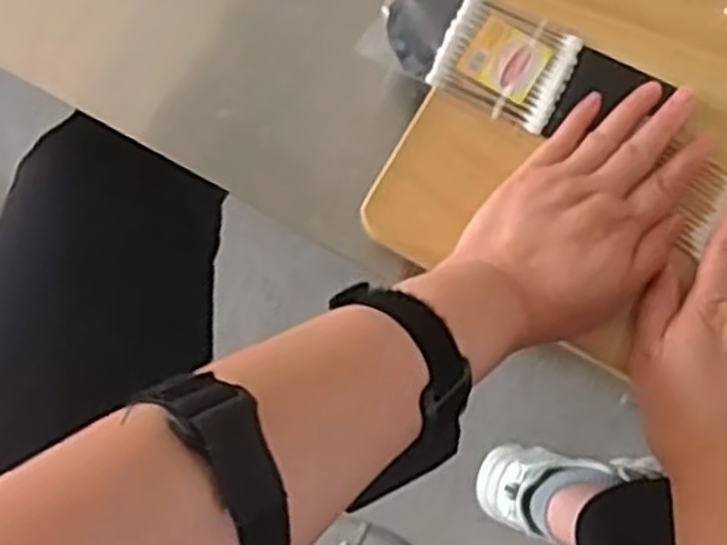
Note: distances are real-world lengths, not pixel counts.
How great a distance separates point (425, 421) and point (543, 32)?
239mm

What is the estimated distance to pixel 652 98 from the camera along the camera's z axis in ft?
1.590

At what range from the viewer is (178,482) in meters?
0.289

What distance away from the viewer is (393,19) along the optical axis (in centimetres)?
51.9

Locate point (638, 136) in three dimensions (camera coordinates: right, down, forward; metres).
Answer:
(0.152, -0.075, 0.476)

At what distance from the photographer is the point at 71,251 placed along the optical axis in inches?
24.78

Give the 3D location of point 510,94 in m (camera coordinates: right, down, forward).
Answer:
(0.084, -0.101, 0.496)

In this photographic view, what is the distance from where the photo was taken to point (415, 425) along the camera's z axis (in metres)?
0.391

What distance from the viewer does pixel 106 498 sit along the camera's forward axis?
27.0cm

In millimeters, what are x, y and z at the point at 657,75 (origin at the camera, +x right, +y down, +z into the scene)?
(170, -113, 492)

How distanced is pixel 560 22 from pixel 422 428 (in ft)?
0.831

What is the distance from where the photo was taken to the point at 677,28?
49.5cm

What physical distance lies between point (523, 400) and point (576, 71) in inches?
21.73

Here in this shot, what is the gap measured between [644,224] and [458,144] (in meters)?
0.114

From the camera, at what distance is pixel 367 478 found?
1.239 ft

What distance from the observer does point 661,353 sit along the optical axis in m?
0.438

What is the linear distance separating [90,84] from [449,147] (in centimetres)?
24.5
